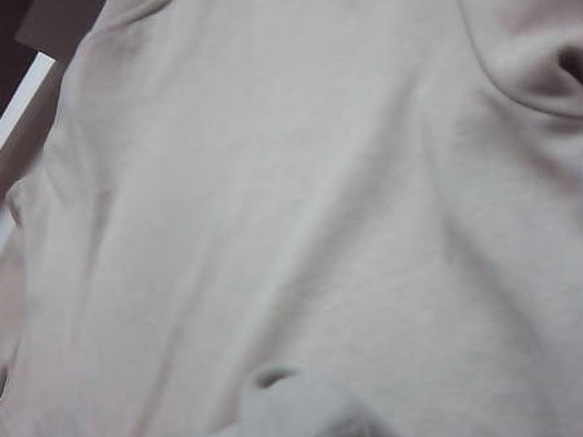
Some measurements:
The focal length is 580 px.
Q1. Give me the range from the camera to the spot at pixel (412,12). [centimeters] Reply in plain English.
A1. The camera is separated from the spot at pixel (412,12) by 22.2 cm.

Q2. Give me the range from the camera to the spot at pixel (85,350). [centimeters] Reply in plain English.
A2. The camera is separated from the spot at pixel (85,350) by 40.7 cm.

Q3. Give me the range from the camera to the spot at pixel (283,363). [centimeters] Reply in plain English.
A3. The camera is separated from the spot at pixel (283,363) by 23.4 cm.

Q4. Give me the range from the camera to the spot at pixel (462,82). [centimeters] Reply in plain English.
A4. The camera is separated from the spot at pixel (462,82) by 18.8 cm.

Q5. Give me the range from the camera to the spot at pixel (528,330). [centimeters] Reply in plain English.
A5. The camera is separated from the spot at pixel (528,330) by 15.1 cm.

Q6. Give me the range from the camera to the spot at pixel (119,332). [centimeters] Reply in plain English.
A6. The camera is separated from the spot at pixel (119,332) by 37.2 cm.

